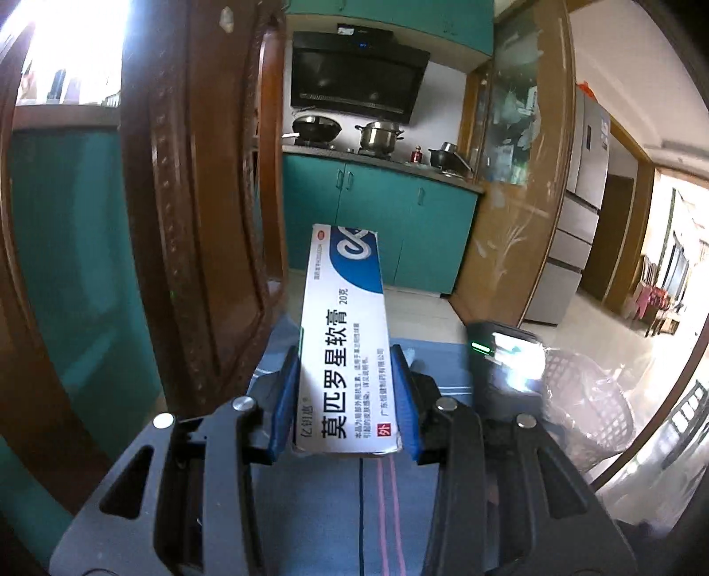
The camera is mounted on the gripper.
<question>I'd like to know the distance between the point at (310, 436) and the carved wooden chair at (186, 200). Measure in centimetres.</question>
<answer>Close to 15.6 centimetres.</answer>
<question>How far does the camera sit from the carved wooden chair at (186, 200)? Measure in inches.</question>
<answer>Its depth is about 5.9 inches.</answer>
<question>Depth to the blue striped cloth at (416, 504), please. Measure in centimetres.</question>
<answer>About 19.7 centimetres.</answer>
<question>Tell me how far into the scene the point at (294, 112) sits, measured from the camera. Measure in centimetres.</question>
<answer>That's 154.1 centimetres.</answer>
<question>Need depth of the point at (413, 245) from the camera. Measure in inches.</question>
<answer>64.3 inches, roughly.</answer>
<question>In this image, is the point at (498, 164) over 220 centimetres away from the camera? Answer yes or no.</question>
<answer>no</answer>
